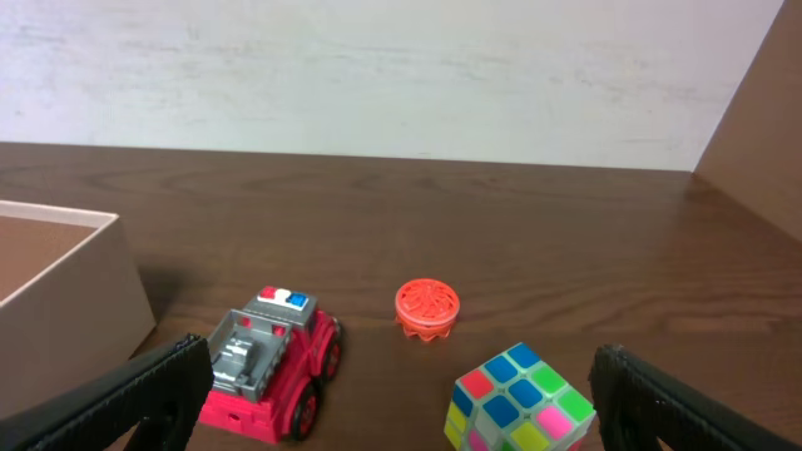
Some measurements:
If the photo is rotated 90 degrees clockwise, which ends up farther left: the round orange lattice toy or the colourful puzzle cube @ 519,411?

The colourful puzzle cube.

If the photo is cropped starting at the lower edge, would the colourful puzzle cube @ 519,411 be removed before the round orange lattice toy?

Yes.

